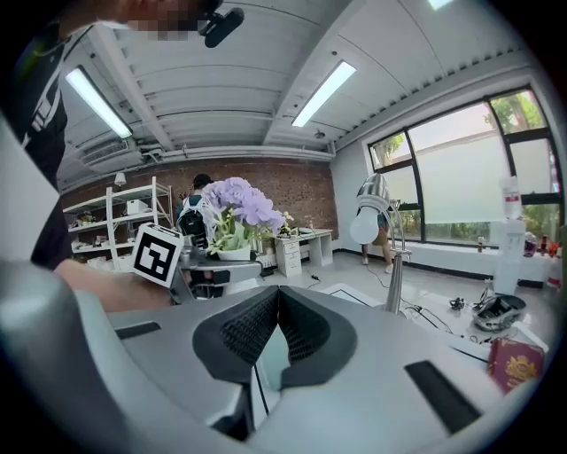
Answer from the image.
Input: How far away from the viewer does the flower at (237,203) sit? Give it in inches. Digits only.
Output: 7.0
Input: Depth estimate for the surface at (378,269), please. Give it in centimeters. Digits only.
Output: 213.0
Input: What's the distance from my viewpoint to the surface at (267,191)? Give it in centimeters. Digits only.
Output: 291.6
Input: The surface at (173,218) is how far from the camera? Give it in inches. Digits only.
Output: 88.7
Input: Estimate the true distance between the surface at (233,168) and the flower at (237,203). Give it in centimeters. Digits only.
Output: 292.4
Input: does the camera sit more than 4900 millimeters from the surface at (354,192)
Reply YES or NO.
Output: NO.
